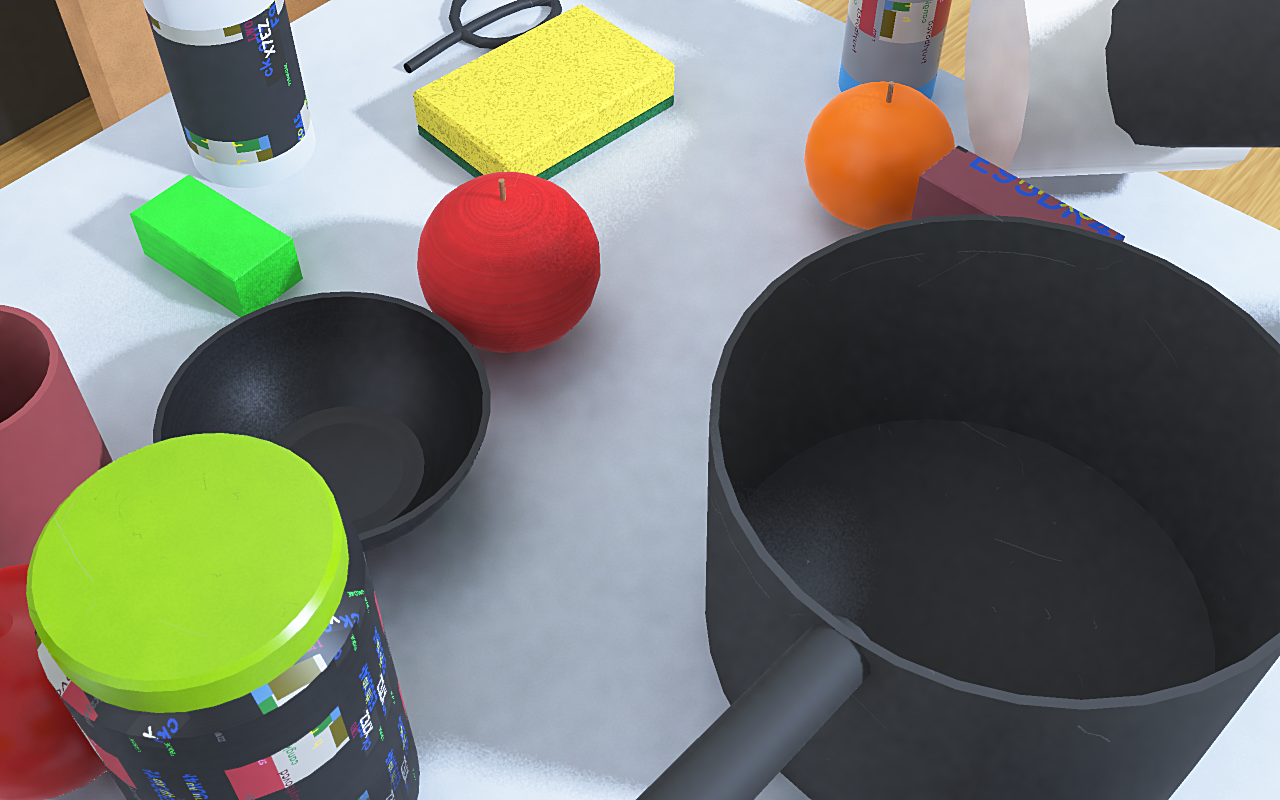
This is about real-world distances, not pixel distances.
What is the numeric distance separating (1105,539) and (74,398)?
0.402 metres

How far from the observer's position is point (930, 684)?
0.392 m

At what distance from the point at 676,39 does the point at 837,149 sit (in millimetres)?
177

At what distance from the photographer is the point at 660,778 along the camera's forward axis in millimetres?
362

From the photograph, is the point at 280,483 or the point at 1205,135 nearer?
the point at 280,483

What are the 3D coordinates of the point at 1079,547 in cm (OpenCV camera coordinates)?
(17.3, 5.8, 55.2)

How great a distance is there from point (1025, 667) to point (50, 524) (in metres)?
0.339

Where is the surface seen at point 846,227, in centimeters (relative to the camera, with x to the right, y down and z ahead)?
(10.0, -8.3, 67.6)

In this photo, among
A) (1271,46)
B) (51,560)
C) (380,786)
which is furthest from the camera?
(1271,46)

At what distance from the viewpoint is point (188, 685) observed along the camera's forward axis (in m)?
0.348

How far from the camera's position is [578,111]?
2.265 feet

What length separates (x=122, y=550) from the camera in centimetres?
37.2

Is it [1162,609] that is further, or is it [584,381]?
[584,381]

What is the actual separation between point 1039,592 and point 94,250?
1.494 ft

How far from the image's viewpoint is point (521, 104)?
0.694 m

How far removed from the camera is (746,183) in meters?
0.697

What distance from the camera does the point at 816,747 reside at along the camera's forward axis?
45.9 centimetres
